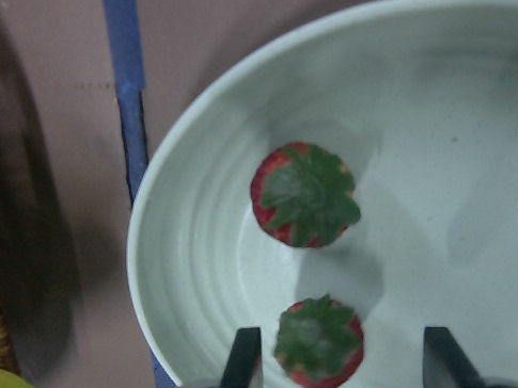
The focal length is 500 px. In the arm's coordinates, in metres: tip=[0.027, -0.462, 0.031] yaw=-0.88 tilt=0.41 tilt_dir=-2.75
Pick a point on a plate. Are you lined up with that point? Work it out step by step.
Plate: at (477, 109)
Spot straight below the gripper: (343, 350)
Offset right in the picture: about 0.033 m
Offset up in the picture: about 0.073 m
Picture right, in the arm's axes = (cos(yaw), sin(yaw)) = (cos(-0.88), sin(-0.88)) = (0.637, -0.771)
Picture up, in the arm's axes = (-sin(yaw), cos(yaw)) = (0.771, 0.637)
Move = offset right * picture right + offset up * picture up = 0.033 * (0.637, -0.771) + 0.073 * (0.771, 0.637) = (0.077, 0.021) m
New position = tip + move = (0.027, -0.462) + (0.077, 0.021) = (0.104, -0.441) m
Length of the move = sqrt(0.077^2 + 0.021^2) = 0.080 m
Lined up (within 0.02 m)? 0.080 >= 0.02, so no
